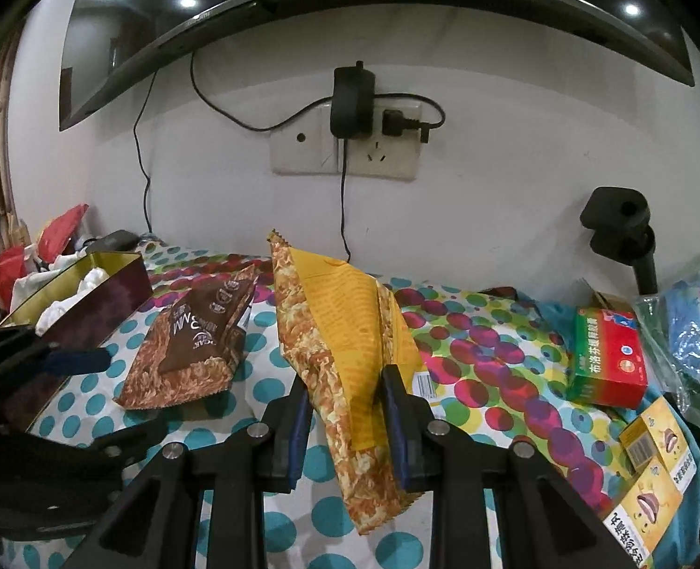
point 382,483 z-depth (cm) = 7.8
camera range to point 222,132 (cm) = 31.9
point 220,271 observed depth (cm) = 35.1
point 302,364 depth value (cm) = 10.1
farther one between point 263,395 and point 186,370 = point 263,395
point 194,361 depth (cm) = 16.0
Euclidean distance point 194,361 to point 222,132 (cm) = 30.8
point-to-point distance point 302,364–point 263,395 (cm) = 10.9
